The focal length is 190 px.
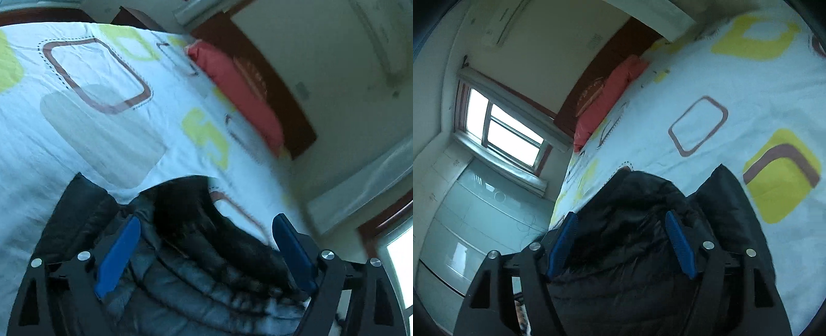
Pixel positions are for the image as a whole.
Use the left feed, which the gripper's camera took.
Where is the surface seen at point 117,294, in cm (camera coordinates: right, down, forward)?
(-8.5, 12.0, 13.4)

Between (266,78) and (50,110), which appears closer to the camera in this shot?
(50,110)

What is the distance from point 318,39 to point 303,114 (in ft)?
2.496

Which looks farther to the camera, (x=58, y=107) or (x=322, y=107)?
(x=322, y=107)

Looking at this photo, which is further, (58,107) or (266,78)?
(266,78)

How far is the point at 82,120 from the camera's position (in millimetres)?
216

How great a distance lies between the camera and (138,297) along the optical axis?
0.145 metres

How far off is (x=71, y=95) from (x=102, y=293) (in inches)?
11.03

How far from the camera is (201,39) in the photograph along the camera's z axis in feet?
4.202

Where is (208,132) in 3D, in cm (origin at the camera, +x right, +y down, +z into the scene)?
(0.6, -10.5, 54.3)

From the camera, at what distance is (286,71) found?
1401 mm

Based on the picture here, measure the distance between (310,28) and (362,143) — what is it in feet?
3.631

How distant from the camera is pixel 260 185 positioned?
0.641 meters

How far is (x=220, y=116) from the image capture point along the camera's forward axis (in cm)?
71.9

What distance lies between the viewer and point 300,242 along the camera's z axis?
0.081m

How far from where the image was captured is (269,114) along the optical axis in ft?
3.867

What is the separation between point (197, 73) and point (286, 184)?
2.513 ft
